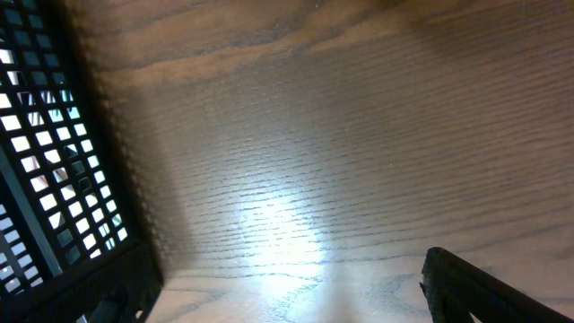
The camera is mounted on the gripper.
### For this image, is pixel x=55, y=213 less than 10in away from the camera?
Yep.

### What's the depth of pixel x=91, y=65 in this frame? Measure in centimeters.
21.9cm.

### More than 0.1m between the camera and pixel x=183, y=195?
Yep.

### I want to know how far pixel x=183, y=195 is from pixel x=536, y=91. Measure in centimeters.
25.9cm.

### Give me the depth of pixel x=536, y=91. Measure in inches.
7.1in.

